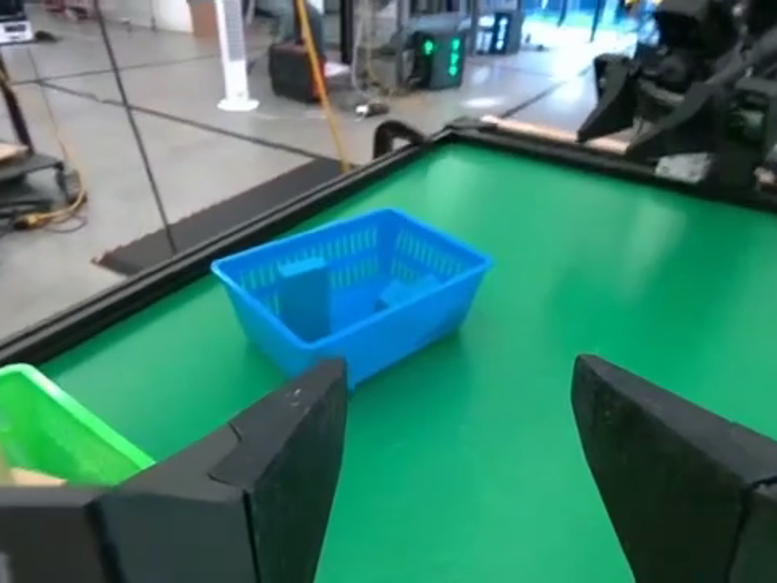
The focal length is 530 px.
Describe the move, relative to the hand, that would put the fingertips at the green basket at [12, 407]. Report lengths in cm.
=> 19.8 left, 7.6 down, 11.4 forward
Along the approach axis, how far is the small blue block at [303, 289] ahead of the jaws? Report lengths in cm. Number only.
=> 21.1
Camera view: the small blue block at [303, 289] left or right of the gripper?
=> left
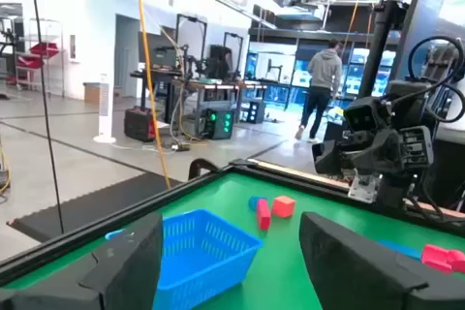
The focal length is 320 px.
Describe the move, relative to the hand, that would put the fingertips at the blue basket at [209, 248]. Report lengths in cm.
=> 0.1 left, 18.1 down, 27.2 forward
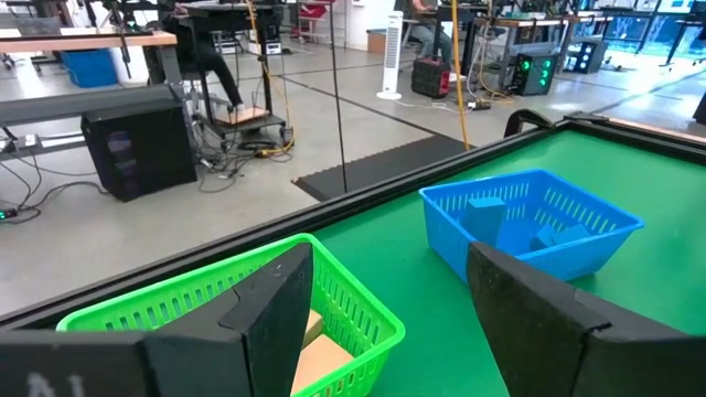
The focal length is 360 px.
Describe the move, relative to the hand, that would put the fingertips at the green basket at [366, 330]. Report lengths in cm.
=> 0.4 left, 8.8 down, 7.6 forward
